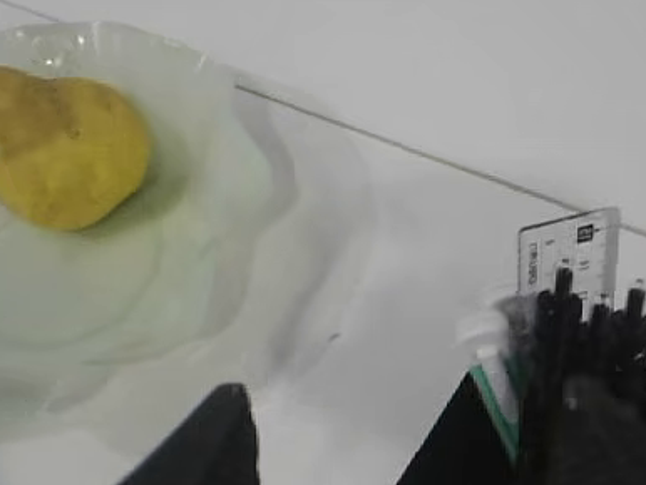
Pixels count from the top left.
[INFO] deeper object, the green-and-white handled knife at x=492, y=365 vs pixel x=7, y=315: pixel x=7, y=315
[INFO] deeper object, pixel x=636, y=211 vs pixel x=338, y=25: pixel x=338, y=25
[INFO] pixel x=220, y=32 distance to camera (m): 0.479
[INFO] distance from pixel x=544, y=19 to the green-and-white handled knife at x=492, y=365 (m): 0.278
[INFO] pixel x=526, y=454 distance from viewpoint (m): 0.218
